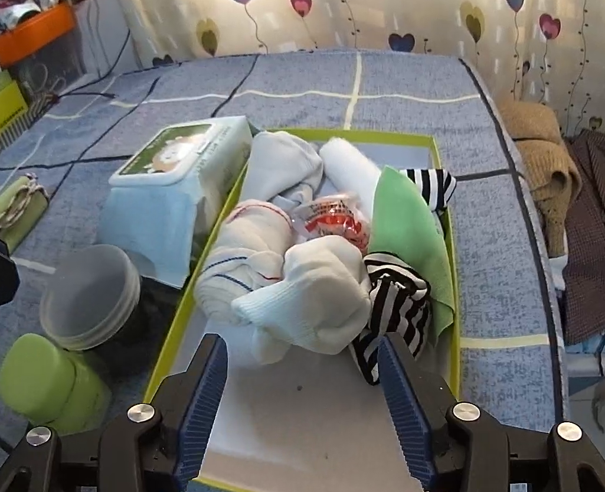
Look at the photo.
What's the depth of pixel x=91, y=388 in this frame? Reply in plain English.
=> Pixel x=91, y=388 sits 17.7cm from the camera.
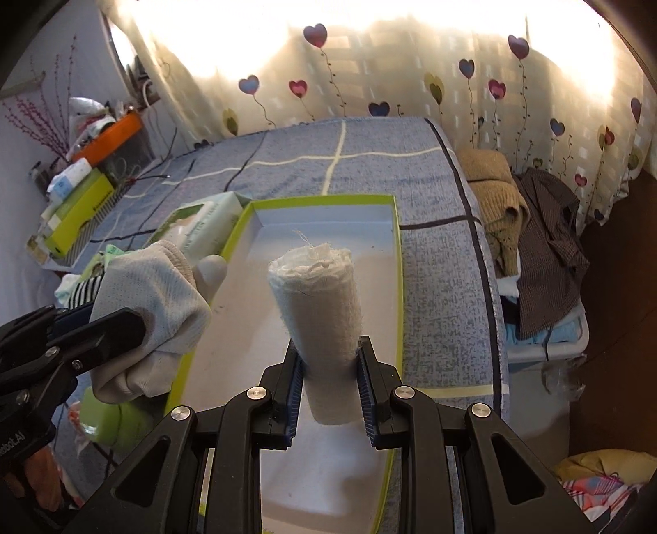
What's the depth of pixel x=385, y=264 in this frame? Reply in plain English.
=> Pixel x=385, y=264 sits 21.8cm from the camera.
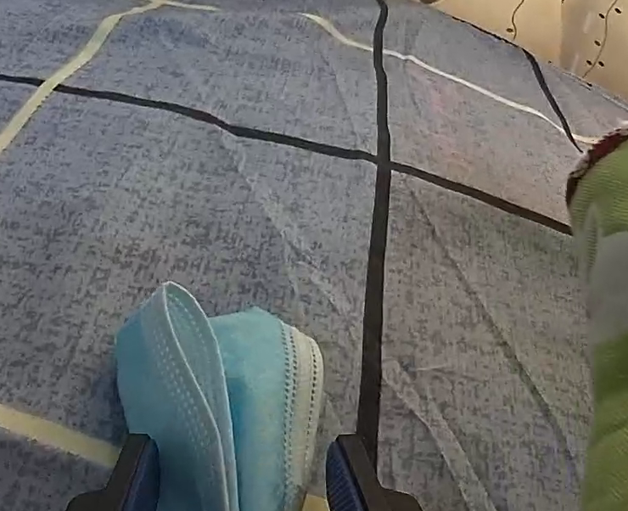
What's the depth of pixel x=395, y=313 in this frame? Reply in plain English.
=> Pixel x=395, y=313 sits 18.4cm from the camera.
